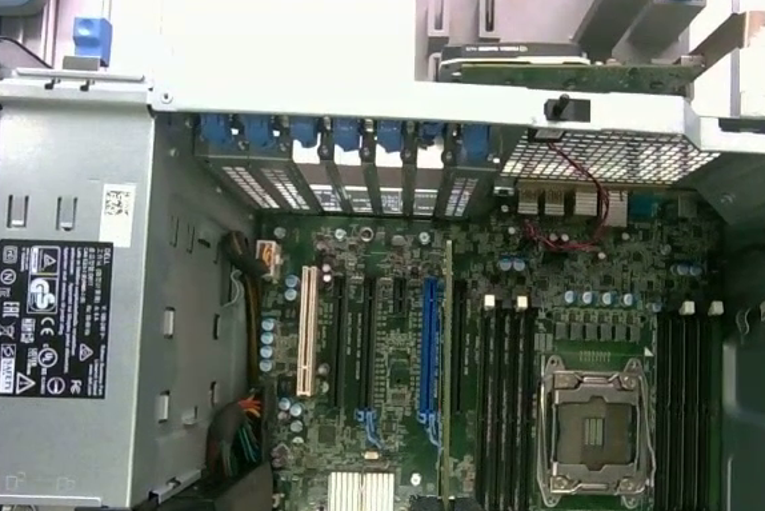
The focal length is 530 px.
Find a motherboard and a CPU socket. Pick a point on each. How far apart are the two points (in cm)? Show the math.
Motherboard: pixel (516, 366), depth ≈ 36.0 cm
CPU socket: pixel (593, 439), depth ≈ 35.8 cm
Offset across the image ≈ 7.3 cm
Depth offset = 36.0 - 35.8 = 0.2 cm
Total distance = √(offset across the image² + depth offset²) = √(7.3² + 0.2²) = 7.3 cm
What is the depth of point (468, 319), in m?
0.362
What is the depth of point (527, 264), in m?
0.365
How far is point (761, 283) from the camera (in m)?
0.328
